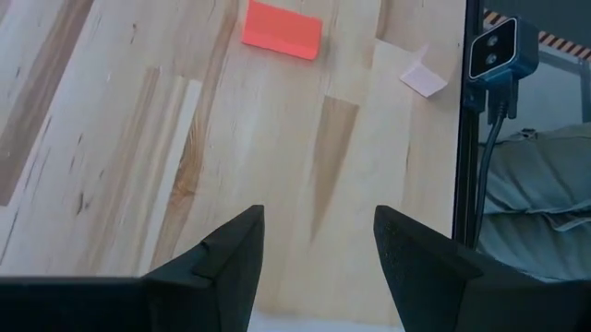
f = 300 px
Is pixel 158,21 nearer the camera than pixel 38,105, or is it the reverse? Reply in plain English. It looks like pixel 38,105 is nearer.
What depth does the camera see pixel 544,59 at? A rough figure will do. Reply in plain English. Approximately 62 in.
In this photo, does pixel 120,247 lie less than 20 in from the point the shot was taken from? yep
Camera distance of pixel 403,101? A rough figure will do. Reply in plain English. Its depth is about 11 in.
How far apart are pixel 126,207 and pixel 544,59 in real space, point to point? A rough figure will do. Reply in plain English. ~81 in
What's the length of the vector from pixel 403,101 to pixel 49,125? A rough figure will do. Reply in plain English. It's about 11 in.
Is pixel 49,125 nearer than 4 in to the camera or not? nope
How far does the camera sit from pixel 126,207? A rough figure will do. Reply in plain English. Looks like 8 in.
